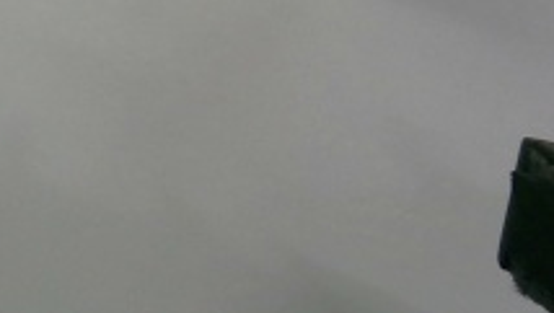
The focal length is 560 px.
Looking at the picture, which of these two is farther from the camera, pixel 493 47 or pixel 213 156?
pixel 493 47

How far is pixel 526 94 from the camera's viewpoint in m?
0.170

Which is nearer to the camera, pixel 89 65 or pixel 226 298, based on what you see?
pixel 226 298

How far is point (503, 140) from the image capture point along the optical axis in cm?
16.2

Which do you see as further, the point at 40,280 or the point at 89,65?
the point at 89,65

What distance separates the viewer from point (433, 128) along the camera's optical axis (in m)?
0.161

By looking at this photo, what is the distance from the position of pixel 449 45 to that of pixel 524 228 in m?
0.094

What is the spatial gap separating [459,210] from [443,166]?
1.2 cm

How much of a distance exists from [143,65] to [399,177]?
0.075 m

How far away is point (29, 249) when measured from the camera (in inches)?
4.98

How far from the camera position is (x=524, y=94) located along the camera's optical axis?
17.0 centimetres

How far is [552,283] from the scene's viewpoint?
8.9 cm

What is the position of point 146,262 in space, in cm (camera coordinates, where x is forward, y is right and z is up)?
(13.0, -3.1, -2.5)

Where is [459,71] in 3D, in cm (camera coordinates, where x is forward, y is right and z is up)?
(17.1, 5.1, 2.5)

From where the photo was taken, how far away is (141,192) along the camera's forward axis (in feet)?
0.451

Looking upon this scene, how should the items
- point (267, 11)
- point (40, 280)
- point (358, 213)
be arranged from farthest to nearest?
point (267, 11) > point (358, 213) > point (40, 280)

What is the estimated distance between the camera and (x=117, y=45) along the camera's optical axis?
0.516 ft

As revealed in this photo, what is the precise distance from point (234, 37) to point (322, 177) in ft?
0.162

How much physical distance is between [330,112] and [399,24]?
40 mm

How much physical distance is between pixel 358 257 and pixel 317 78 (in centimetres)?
5.1

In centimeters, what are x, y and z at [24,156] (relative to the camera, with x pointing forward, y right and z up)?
(13.7, -6.5, 0.0)

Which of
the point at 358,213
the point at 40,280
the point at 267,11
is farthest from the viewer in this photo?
the point at 267,11

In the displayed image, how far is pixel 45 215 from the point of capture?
5.16 inches
